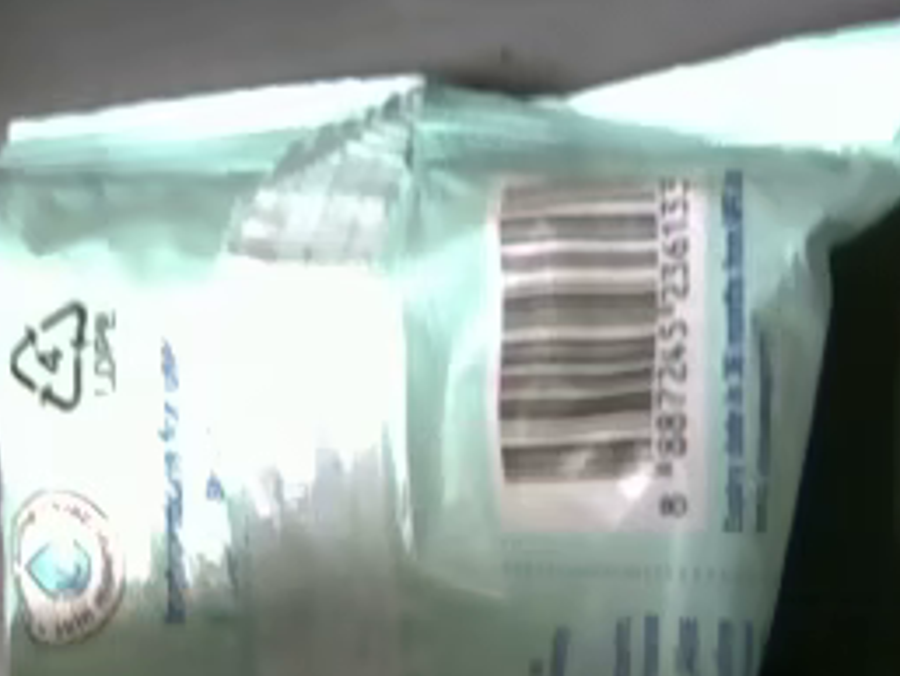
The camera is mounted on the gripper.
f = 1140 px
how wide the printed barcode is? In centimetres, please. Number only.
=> 1.0
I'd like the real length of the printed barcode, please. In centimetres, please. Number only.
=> 2.0
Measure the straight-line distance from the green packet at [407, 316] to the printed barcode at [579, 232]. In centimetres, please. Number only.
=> 1.3
